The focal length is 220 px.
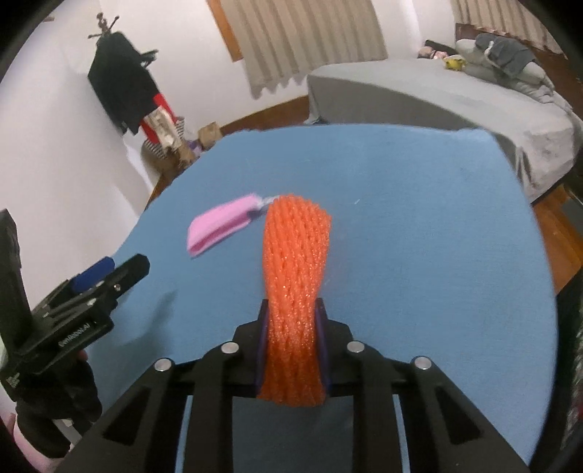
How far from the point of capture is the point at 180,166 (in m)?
1.52

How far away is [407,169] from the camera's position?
8.71 inches

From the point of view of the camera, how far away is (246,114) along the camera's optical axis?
6.611 ft

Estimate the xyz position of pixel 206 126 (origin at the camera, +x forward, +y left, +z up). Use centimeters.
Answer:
(197.9, 90.2, 128.4)

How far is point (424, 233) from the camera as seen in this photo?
0.17m

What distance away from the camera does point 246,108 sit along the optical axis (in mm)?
1971

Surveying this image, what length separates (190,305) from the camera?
0.19 m

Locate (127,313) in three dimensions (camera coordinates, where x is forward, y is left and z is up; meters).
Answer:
(0.212, 0.203, -0.081)

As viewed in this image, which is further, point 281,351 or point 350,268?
point 350,268

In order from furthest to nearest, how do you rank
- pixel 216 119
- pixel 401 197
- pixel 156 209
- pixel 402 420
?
pixel 216 119, pixel 156 209, pixel 401 197, pixel 402 420

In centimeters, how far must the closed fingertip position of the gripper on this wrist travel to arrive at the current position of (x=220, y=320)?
7.7

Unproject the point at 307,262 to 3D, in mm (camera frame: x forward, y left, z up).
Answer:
(120, -8, -8)

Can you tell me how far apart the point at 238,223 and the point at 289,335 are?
0.17 metres

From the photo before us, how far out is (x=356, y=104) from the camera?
104.5 cm

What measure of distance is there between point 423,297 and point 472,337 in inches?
1.89

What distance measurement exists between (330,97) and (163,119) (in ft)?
3.90

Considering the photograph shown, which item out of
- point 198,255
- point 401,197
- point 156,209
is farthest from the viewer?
point 156,209

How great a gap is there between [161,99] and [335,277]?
5.292 ft

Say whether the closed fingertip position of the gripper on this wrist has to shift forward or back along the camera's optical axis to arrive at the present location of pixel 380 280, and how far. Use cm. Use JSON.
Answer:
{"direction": "forward", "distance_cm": 2.4}

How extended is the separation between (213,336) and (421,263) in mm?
174

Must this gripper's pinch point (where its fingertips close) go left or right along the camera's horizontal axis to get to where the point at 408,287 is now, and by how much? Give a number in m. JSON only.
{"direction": "right", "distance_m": 0.082}

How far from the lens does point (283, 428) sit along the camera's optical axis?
106 mm

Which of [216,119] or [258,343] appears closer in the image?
[258,343]

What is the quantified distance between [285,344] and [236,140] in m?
0.48

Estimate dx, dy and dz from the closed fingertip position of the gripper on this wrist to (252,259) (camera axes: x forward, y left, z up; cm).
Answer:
(7.7, 3.8, 2.6)

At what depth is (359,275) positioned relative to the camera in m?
0.16

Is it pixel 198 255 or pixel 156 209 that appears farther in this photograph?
pixel 156 209
